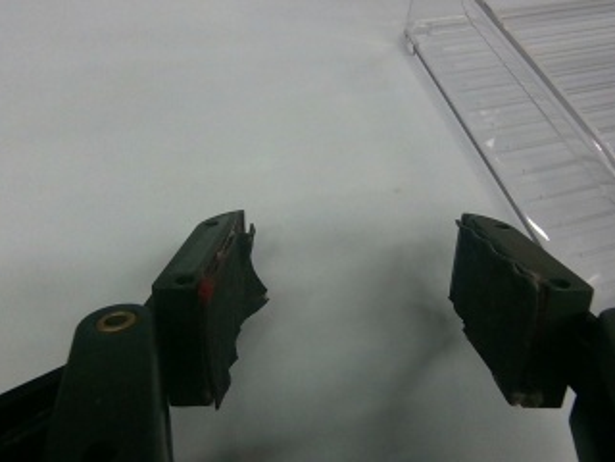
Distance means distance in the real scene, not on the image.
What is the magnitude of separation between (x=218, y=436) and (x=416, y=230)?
0.084m

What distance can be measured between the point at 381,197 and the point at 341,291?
0.038m

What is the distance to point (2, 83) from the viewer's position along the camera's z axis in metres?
0.168

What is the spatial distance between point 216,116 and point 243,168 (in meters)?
0.028

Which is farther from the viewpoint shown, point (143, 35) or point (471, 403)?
point (143, 35)

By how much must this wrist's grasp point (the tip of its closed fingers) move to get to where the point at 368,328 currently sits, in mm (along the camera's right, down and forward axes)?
(6, 20, 6)

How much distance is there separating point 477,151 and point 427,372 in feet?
0.285

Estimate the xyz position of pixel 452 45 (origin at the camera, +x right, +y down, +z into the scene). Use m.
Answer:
(0.066, -0.084, 0.188)

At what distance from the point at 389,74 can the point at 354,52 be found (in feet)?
0.063

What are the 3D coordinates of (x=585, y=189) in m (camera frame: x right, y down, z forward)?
(0.101, -0.015, 0.150)

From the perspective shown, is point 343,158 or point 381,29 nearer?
point 343,158

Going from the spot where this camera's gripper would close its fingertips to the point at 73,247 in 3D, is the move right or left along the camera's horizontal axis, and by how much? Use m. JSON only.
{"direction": "left", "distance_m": 0.084}

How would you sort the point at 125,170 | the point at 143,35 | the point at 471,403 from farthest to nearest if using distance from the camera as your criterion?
the point at 143,35 → the point at 125,170 → the point at 471,403

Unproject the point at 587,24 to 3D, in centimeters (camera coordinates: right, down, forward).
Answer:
(13.5, -10.0, 19.8)

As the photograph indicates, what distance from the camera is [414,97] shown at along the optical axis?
16.9 cm

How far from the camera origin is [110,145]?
6.01 inches

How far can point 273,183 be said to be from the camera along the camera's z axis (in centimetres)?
14.5

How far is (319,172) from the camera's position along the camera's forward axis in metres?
0.148

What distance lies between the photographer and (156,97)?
0.544 ft

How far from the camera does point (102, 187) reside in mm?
143

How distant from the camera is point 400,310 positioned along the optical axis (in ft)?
0.402

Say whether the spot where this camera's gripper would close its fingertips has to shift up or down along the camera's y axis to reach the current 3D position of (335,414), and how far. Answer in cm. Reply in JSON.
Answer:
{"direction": "down", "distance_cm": 4.0}

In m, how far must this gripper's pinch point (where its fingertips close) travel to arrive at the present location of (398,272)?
0.024

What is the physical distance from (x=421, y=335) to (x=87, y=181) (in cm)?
12.1

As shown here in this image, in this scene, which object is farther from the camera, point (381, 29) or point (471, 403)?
point (381, 29)

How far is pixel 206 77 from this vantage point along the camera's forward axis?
6.78 inches

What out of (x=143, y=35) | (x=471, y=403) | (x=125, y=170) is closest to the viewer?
(x=471, y=403)
